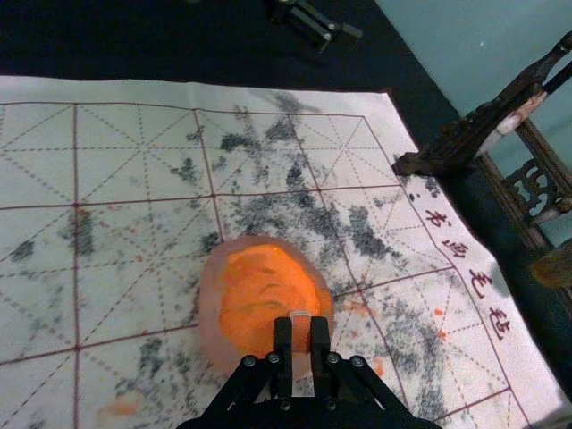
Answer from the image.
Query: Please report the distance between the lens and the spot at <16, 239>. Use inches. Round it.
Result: 9
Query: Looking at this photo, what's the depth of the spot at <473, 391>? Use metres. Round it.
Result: 0.26
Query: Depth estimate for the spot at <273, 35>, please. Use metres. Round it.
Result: 0.44
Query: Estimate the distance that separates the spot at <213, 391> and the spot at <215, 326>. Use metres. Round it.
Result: 0.04
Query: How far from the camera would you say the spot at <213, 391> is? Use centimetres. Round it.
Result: 21
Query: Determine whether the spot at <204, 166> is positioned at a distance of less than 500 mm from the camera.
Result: yes
